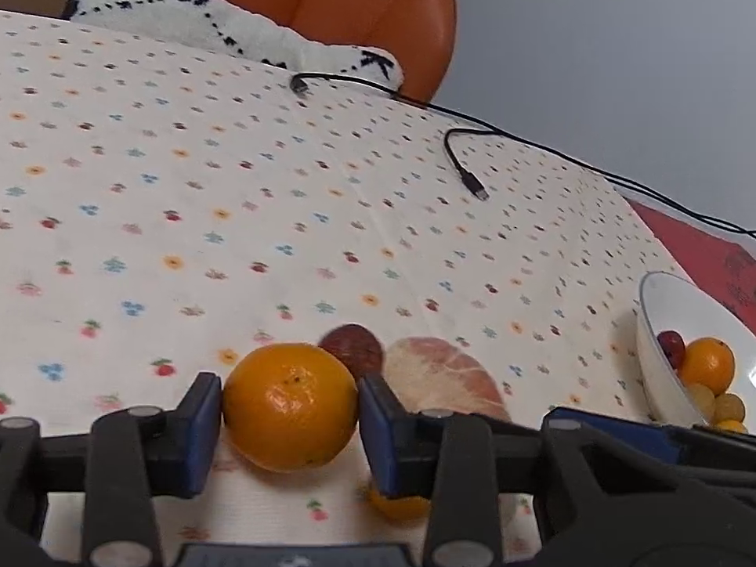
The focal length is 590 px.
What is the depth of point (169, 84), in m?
0.362
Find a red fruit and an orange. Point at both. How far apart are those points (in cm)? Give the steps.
Red fruit: pixel (679, 346), depth ~ 29.4 cm
Orange: pixel (291, 402), depth ~ 14.3 cm
Offset in the image plane ~ 23.5 cm
Depth offset = 29.4 - 14.3 = 15.1 cm
Straight-line distance = sqrt(offset in the image plane**2 + depth offset**2) = sqrt(23.5**2 + 15.1**2) = 27.9 cm
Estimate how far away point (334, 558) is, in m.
0.060
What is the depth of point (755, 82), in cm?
78.8
